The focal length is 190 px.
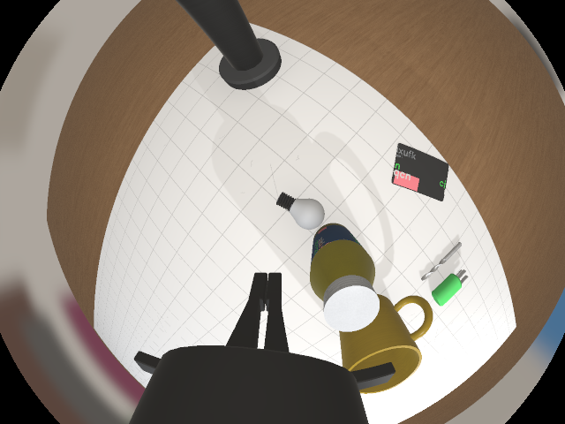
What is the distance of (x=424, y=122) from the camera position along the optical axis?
0.80 metres

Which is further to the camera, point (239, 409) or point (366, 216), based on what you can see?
point (366, 216)

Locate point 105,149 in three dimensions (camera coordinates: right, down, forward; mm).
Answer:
(-1787, -628, 1266)

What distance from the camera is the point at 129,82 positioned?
1157 mm

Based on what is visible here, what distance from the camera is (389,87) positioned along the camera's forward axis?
821mm

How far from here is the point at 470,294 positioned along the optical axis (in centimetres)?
18.8

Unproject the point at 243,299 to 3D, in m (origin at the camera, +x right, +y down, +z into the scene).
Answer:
(-0.057, 0.128, 0.255)

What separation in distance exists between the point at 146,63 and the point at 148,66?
9.1cm

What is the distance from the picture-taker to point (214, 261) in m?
0.26

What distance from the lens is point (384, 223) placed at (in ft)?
0.69

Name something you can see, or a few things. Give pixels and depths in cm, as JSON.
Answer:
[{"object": "bulb", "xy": [303, 210], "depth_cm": 19.5}, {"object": "mug", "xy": [384, 339], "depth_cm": 13.3}, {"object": "charger", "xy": [448, 288], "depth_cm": 17.7}, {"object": "bottle", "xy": [347, 291], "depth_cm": 8.5}, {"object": "card", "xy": [420, 172], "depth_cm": 19.5}]

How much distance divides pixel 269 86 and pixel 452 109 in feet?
4.30

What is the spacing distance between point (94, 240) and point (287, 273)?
2.51 meters

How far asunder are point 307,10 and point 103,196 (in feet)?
7.94

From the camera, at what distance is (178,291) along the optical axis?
0.912 feet

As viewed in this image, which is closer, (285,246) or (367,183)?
(367,183)

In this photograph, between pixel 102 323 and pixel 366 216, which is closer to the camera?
pixel 366 216

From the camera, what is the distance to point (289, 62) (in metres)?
0.21
